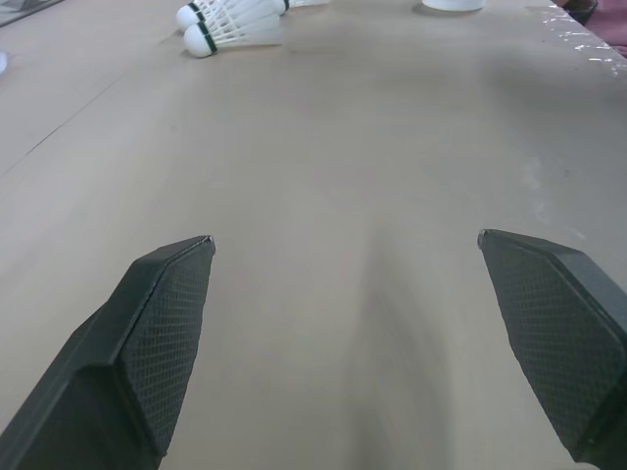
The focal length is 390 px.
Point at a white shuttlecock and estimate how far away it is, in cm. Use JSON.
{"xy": [236, 23], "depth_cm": 31.6}
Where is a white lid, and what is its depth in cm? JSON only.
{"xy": [194, 41], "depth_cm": 31.0}
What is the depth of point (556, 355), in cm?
6.9
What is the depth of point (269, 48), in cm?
34.3
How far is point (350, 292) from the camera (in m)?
0.149
